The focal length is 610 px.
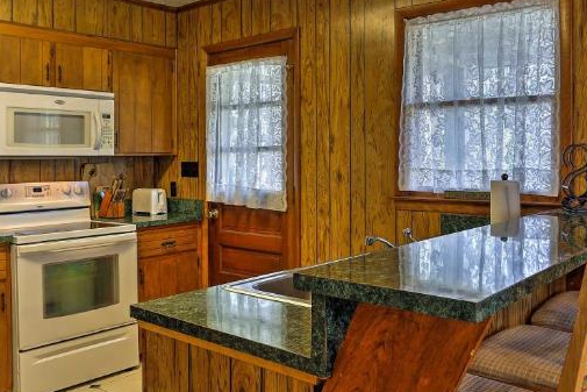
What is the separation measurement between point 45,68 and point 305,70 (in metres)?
1.65

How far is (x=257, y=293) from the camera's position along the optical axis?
1833 mm

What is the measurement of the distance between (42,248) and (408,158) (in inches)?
82.1

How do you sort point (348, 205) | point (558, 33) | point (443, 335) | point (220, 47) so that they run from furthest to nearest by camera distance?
point (220, 47), point (348, 205), point (558, 33), point (443, 335)

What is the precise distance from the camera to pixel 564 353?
66.9 inches

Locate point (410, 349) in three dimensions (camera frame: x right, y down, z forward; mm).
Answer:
(227, 295, 1158)

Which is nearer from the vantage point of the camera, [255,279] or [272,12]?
[255,279]

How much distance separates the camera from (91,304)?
369 centimetres

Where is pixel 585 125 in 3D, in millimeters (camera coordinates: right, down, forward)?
(1303, -315, 2651)

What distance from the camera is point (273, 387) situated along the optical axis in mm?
1348

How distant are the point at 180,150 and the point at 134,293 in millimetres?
1237

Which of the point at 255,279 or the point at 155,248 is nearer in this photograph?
the point at 255,279

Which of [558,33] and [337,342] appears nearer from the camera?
[337,342]

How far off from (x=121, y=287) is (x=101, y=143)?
3.22 ft

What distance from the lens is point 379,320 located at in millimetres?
1192

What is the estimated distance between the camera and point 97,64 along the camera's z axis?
4.18 m

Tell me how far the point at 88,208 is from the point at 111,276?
0.69 m

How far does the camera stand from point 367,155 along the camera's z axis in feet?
11.2

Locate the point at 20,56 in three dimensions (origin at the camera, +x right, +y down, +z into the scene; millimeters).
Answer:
(-1671, -856, 3801)

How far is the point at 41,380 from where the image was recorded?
347 cm

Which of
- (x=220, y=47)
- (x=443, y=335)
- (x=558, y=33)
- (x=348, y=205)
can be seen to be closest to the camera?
(x=443, y=335)

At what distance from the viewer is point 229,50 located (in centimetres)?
425

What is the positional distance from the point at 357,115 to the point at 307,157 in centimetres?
46
